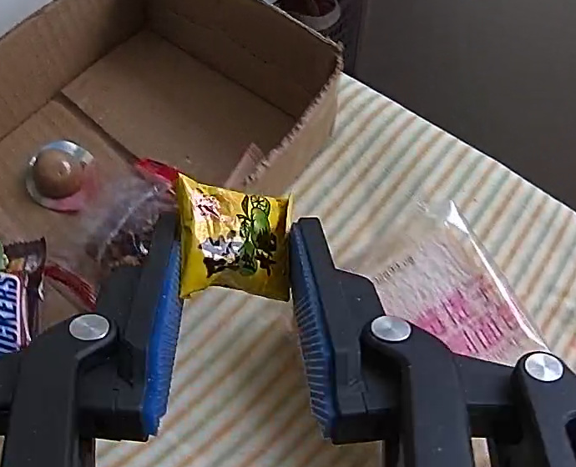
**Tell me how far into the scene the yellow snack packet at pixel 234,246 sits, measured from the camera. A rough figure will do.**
~4 inches

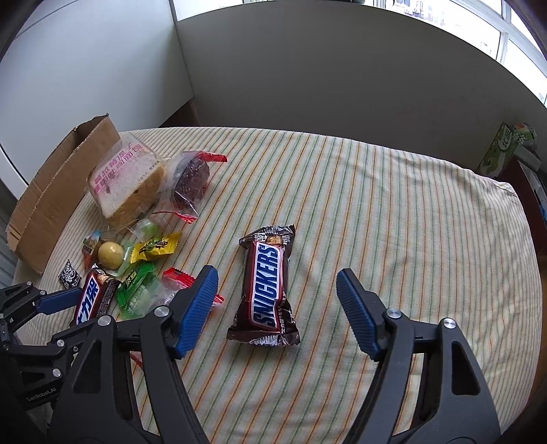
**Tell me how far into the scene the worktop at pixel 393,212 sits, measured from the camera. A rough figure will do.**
~6 inches

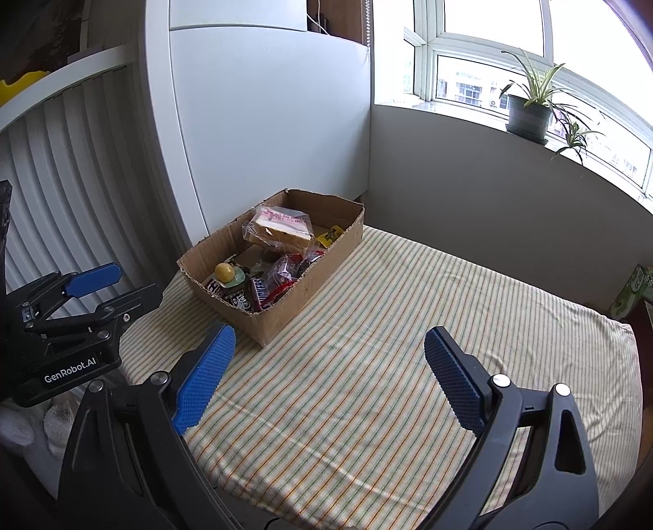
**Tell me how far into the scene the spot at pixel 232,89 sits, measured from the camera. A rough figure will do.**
~12 inches

